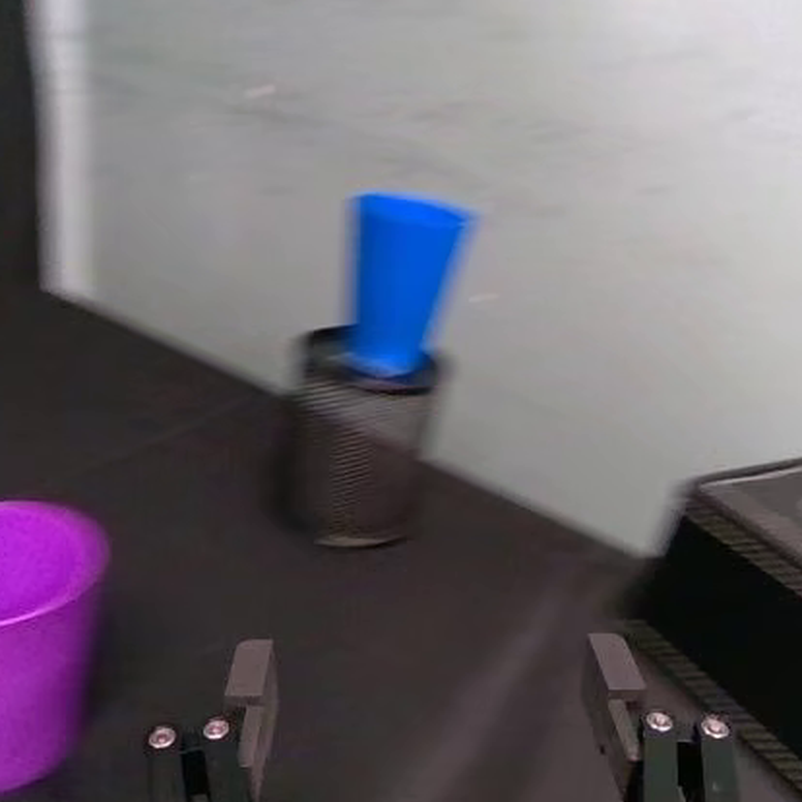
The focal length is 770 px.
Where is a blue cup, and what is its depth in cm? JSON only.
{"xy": [407, 237], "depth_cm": 37.1}
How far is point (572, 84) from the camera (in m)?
0.655
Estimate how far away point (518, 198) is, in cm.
71.2
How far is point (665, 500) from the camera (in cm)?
71.5
